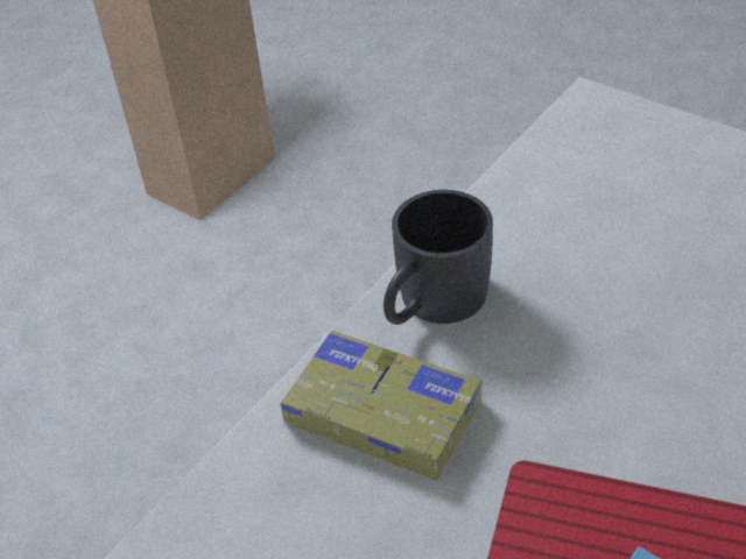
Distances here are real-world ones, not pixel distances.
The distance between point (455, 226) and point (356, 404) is 19.6 cm.
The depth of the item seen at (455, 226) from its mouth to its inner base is 8.0 cm.
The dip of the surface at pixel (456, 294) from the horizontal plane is 87 degrees.
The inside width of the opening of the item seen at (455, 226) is 7.4 cm.
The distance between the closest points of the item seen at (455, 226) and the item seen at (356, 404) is 2.2 cm.
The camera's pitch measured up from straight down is 45 degrees.
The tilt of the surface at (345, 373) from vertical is 90 degrees.
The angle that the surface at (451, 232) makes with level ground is 87 degrees.
